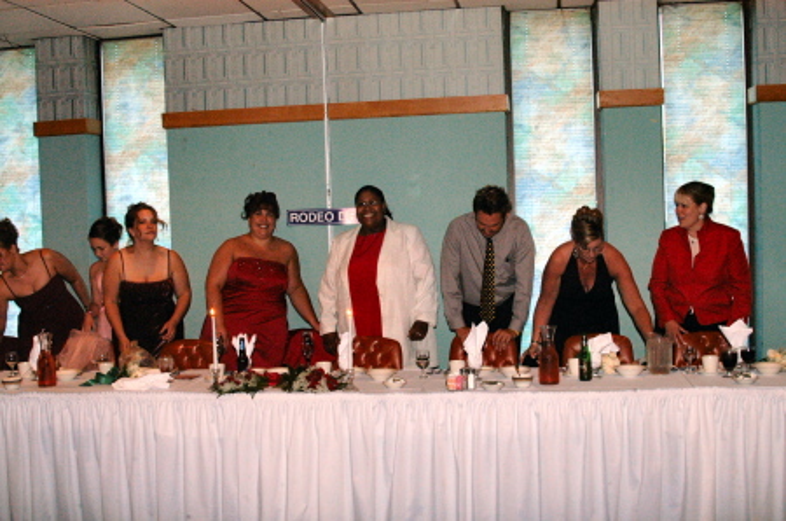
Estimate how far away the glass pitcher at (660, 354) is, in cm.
363.1
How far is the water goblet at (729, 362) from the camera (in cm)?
343.1
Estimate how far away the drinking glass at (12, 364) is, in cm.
385.7
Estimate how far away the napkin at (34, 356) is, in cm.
402.0
